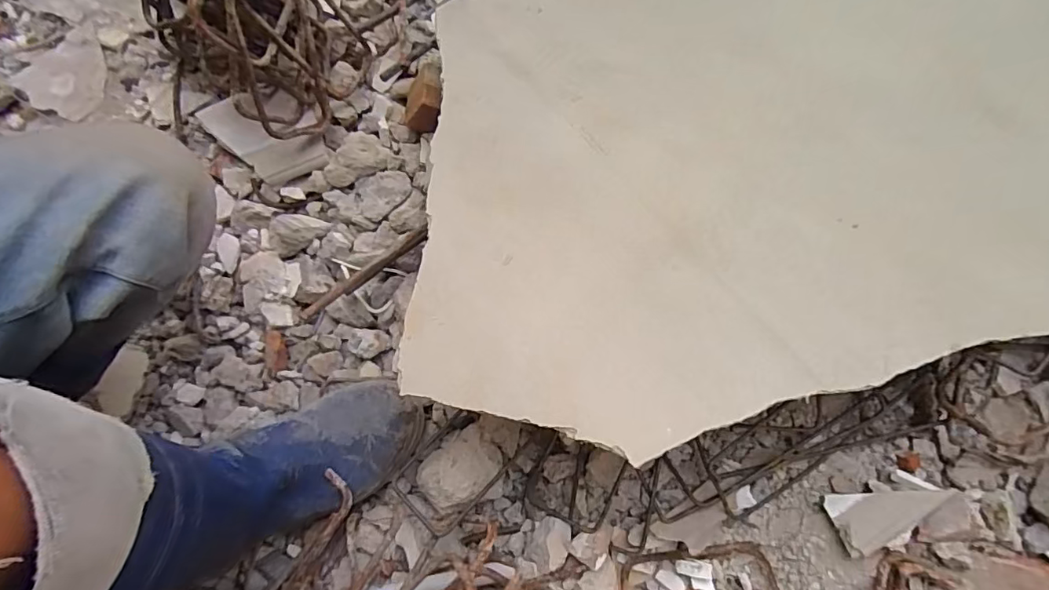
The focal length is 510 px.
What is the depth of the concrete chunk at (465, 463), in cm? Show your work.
Edges: (426, 499), (489, 441)
Physical span: about 8.6 cm
Span in pixels = sqrt((489 - 426)^2 + (499 - 441)^2) = 86 px
Distance = focal length * physical span / span in pixels = 510 * 8.6 / 86 = 51.0 cm
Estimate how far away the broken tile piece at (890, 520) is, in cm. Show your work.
Edges: (823, 503), (955, 494)
Physical span: about 12.6 cm
Span in pixels = sqrt((955 - 823)^2 + (503 - 494)^2) = 132 px
Distance = focal length * physical span / span in pixels = 510 * 12.6 / 132 = 48.7 cm
